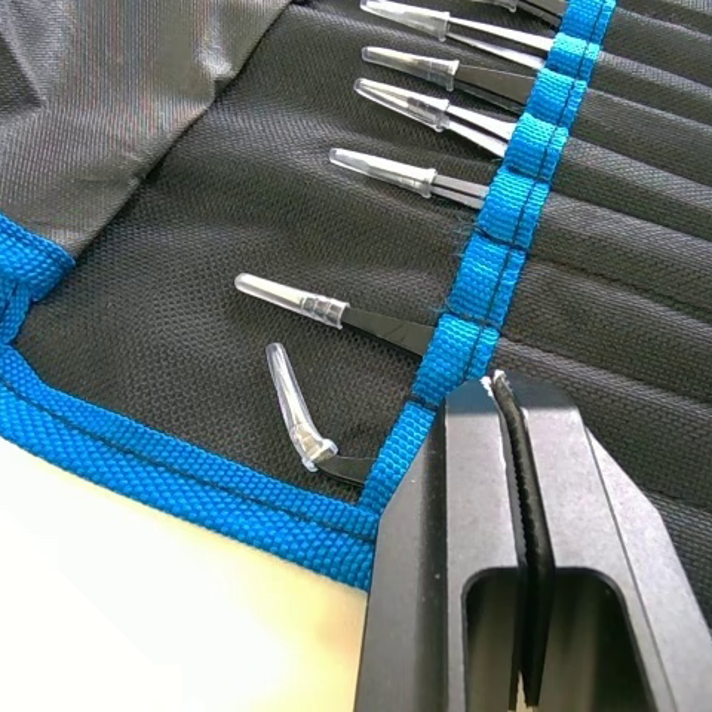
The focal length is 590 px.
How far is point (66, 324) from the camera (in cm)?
11.0
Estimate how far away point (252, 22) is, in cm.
14.4
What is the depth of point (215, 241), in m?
0.121
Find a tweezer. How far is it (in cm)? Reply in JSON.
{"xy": [508, 89], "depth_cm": 14.2}
